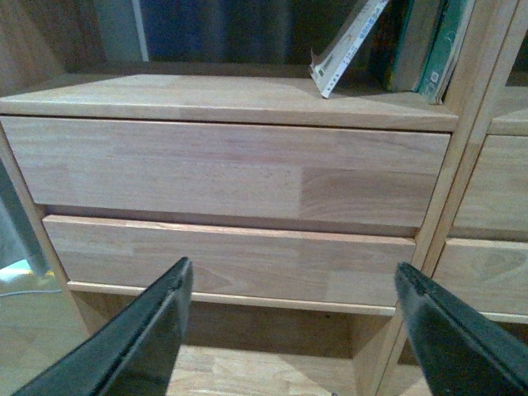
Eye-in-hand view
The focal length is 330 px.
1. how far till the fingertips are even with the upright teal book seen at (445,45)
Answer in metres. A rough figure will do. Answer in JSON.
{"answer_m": 0.34}
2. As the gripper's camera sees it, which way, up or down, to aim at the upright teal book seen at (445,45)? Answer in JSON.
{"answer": "up"}
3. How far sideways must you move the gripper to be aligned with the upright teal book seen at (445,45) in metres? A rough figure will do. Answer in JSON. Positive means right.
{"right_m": 0.20}
